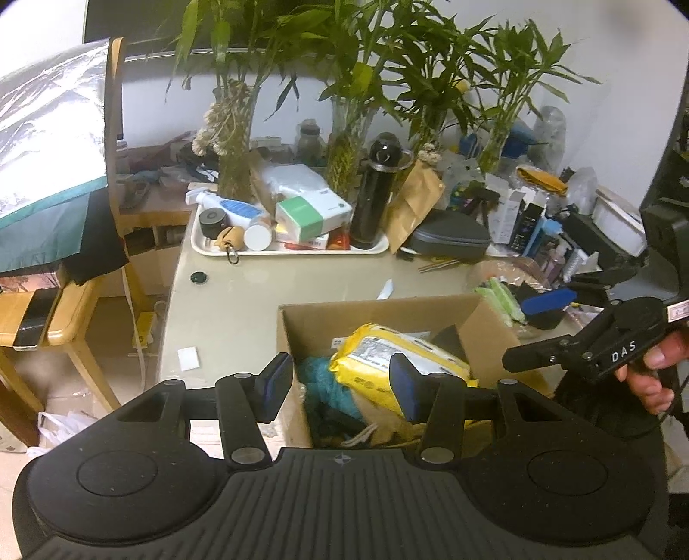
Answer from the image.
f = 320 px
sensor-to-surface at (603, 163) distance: 100.7 cm.
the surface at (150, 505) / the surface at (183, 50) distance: 62.0 cm.
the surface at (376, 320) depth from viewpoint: 35.6 cm.
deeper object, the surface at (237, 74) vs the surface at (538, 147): The surface at (538, 147).
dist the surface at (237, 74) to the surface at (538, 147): 132.2 cm.
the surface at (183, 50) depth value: 39.1 cm.
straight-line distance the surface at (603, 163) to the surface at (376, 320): 145.1 cm.
